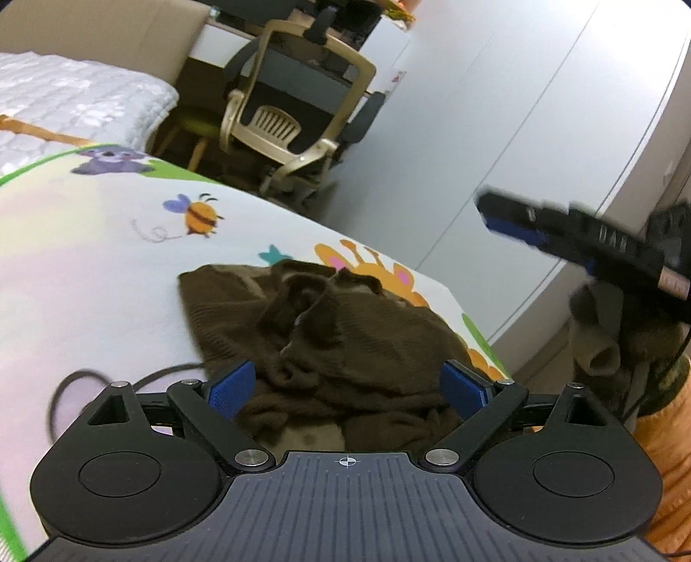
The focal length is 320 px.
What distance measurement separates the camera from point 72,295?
180 mm

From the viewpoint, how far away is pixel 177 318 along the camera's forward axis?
232 mm

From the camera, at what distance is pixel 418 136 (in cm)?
123.6

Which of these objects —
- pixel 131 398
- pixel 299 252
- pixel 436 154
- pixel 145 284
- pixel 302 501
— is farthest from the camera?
pixel 436 154

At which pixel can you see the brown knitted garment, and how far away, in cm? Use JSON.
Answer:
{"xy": [328, 341], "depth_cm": 23.2}

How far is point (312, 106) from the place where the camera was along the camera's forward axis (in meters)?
1.224

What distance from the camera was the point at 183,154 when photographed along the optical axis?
147.6 cm

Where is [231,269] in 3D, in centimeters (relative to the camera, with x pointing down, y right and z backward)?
(-1.5, -10.9, -29.3)

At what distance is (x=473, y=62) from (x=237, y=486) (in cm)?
146.0

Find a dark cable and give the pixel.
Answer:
[59, 389]

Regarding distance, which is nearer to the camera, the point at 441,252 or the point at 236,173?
the point at 441,252

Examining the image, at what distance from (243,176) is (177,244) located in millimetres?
1435

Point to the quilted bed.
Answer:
[83,99]

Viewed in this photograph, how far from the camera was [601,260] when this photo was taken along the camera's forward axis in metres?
0.148

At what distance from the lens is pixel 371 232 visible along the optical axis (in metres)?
1.390

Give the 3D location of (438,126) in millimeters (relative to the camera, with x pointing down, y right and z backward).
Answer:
(-635, 366, -1152)

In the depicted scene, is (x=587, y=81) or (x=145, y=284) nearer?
(x=145, y=284)

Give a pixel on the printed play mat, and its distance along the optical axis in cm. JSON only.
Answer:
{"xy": [108, 259], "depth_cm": 22.4}

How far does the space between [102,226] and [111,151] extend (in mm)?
194

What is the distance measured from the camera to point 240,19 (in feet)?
3.564

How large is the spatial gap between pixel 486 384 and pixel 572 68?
3.825 ft
